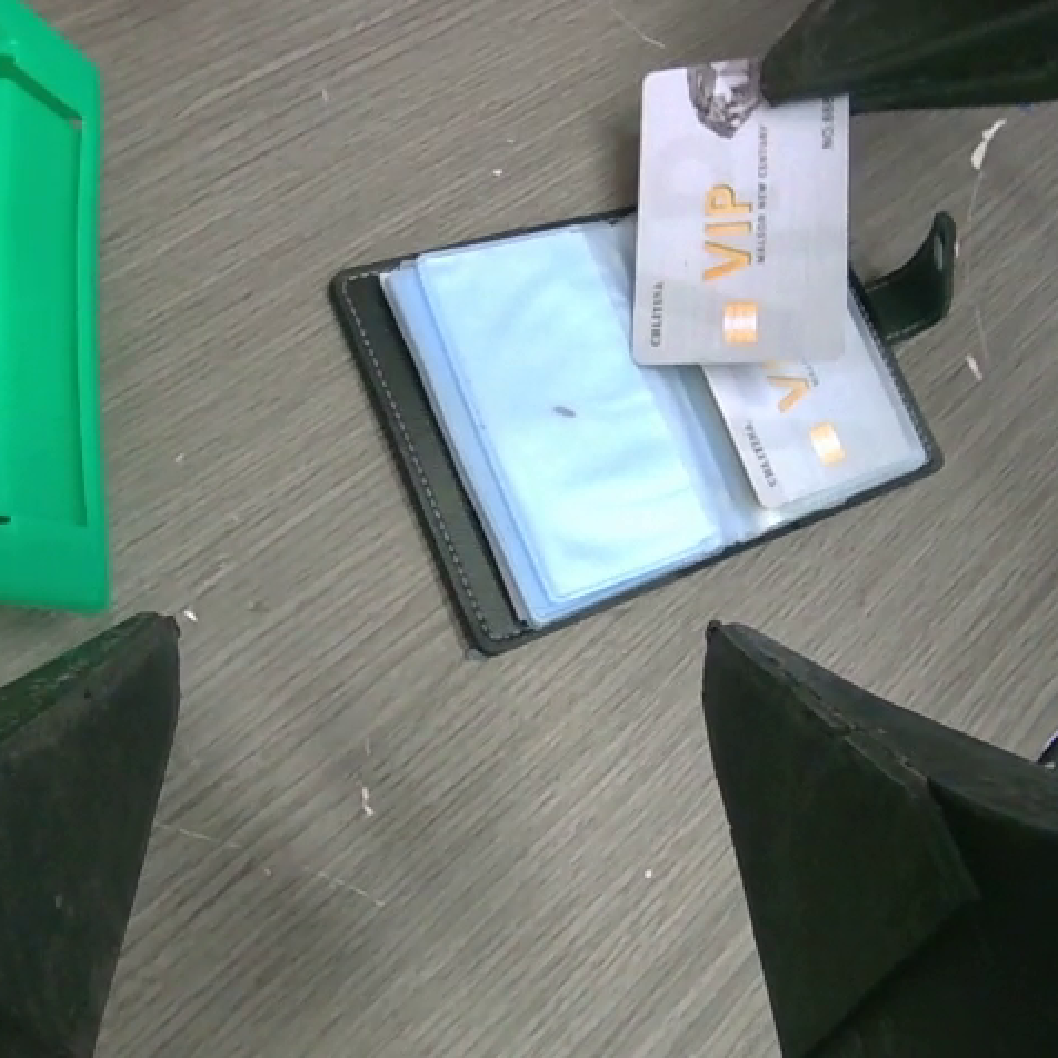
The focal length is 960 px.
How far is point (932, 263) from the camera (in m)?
0.272
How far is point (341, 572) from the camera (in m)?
0.228
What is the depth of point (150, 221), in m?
0.236
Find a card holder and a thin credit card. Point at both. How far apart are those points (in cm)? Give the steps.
Card holder: pixel (512, 458), depth: about 23.8 cm
Thin credit card: pixel (741, 285), depth: about 25.5 cm
Offset across the image: about 7.8 cm
Depth offset = 25.5 - 23.8 = 1.7 cm
Distance = sqrt(offset across the image^2 + depth offset^2) = sqrt(7.8^2 + 1.7^2) = 8.0 cm
